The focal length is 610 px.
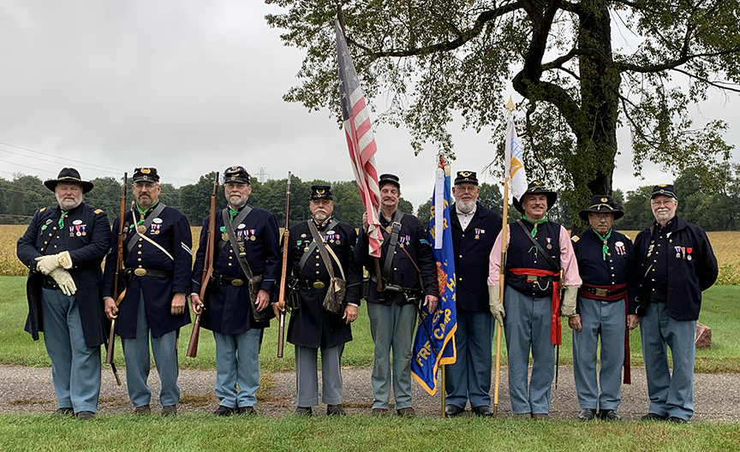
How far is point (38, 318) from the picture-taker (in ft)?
19.5

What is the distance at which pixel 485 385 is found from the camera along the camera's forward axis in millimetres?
6352

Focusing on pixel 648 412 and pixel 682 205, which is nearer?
pixel 648 412

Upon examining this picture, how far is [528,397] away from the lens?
6.07 meters

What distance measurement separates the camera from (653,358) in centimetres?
621

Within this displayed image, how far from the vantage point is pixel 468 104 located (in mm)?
15062

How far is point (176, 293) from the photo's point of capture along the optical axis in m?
6.00

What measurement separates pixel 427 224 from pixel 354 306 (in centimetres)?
125

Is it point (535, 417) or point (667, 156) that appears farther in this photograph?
point (667, 156)

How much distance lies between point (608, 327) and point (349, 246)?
2706mm

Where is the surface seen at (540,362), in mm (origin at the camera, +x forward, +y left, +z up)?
(6031, -1669, -1341)

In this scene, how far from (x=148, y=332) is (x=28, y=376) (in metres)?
3.35

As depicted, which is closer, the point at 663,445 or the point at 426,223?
the point at 663,445

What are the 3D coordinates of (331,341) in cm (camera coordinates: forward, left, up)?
(609, 39, -114)

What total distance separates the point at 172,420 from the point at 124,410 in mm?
1281

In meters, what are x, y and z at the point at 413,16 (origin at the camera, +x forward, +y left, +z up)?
(13.13, -0.92, 4.48)

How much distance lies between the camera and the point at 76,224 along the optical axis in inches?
235

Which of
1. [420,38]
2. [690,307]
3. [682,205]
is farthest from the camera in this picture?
[682,205]

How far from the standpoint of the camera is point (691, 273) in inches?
236

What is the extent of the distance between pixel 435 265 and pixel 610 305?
69.9 inches

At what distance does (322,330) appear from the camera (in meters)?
6.07

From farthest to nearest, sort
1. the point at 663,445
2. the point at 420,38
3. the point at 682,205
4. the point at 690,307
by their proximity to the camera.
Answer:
the point at 682,205, the point at 420,38, the point at 690,307, the point at 663,445

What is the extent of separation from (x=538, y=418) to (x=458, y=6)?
10.2 metres
